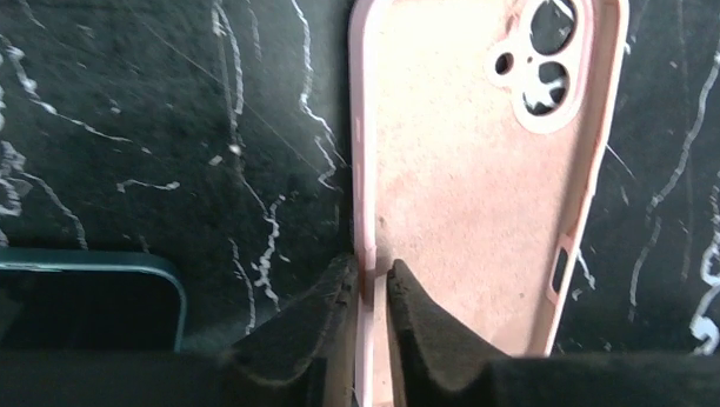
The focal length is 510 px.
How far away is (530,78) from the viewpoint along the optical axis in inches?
5.63

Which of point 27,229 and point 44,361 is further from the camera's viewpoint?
point 27,229

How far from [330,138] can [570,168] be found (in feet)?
0.27

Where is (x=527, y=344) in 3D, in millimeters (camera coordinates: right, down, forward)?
(66, 55, 196)

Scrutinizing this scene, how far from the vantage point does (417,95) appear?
0.13 metres

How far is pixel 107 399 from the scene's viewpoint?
33 mm

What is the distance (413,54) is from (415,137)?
0.02m

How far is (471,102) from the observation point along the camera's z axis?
0.14m

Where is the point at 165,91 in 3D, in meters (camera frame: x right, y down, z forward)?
(-0.043, -0.025, 0.115)

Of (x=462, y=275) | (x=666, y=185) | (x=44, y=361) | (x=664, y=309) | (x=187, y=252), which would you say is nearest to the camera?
(x=44, y=361)

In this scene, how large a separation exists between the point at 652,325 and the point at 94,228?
0.23m

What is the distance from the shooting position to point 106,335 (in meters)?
0.13

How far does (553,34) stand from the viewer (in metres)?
0.14

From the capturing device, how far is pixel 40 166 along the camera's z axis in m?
0.11

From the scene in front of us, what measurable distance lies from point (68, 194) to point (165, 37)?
4.3 cm

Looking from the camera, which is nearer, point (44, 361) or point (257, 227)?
point (44, 361)

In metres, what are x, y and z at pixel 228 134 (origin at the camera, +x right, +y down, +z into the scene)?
(-0.032, -0.017, 0.124)

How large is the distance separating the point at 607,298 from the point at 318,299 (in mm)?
152

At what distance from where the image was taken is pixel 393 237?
0.495ft

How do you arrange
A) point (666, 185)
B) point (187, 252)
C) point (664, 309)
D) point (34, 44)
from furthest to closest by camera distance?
point (664, 309)
point (666, 185)
point (187, 252)
point (34, 44)

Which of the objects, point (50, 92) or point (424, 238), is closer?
point (50, 92)

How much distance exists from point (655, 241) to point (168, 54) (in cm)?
19.1

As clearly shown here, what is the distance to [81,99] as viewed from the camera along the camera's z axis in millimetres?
110
